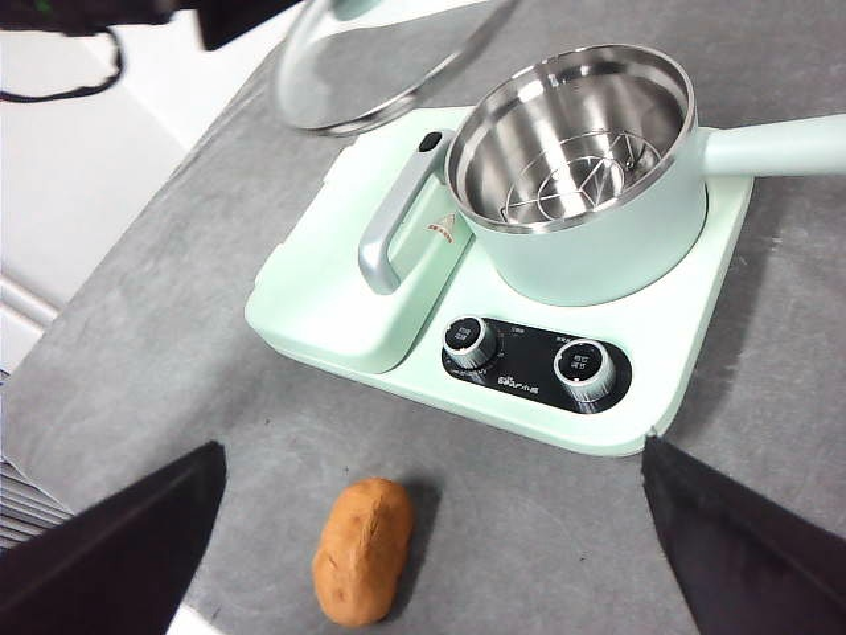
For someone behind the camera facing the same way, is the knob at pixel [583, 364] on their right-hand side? yes
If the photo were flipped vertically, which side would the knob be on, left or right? right
